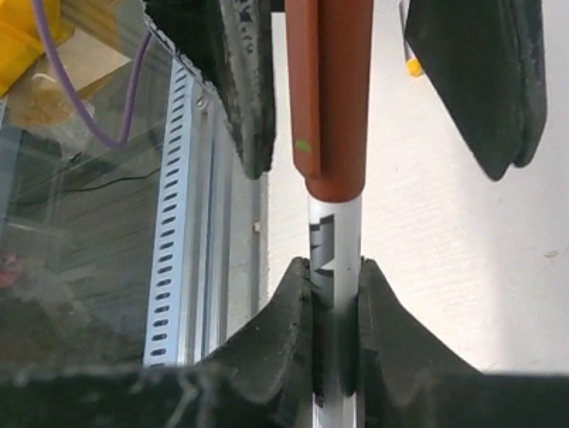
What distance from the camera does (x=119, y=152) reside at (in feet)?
1.886

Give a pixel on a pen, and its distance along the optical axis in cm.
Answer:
(331, 217), 10.5 cm

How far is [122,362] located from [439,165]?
0.304 m

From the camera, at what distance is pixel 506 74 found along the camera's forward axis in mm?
94

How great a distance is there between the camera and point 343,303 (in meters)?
0.113

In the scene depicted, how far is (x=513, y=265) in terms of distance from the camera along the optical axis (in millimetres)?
281

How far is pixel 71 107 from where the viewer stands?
0.672 meters

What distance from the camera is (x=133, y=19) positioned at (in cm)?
65.1

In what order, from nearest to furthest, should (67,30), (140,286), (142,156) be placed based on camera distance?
(140,286)
(142,156)
(67,30)

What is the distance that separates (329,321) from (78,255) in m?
0.505

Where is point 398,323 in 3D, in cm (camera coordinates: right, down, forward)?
(2.0, 1.9, 9.6)

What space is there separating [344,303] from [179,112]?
16.89 inches

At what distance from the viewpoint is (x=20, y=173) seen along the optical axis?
0.709 meters

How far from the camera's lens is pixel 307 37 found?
83 mm

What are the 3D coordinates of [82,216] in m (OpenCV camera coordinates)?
(-0.206, 0.002, 0.591)

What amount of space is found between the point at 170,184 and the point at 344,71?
417mm

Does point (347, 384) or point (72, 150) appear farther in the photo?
point (72, 150)
